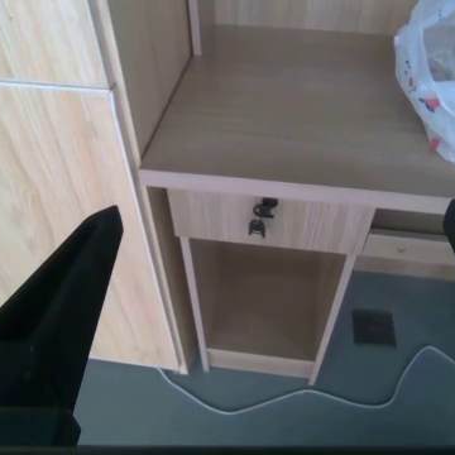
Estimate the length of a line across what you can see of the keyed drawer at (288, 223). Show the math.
True size ≈ 27.3 cm
Edges: (172, 213), (366, 231)
Apparent size = sqrt((366 - 172)^2 + (231 - 213)^2) = 195 px
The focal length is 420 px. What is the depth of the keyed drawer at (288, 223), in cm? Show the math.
Distance from the camera = focal length * true size / apparent size = 420 * 27.3 / 195 = 58.8 cm
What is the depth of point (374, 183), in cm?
52.2
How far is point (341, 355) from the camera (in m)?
1.05
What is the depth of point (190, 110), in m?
0.61
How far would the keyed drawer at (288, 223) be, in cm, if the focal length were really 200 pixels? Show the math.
Distance from the camera = focal length * true size / apparent size = 200 * 27.3 / 195 = 28.0 cm
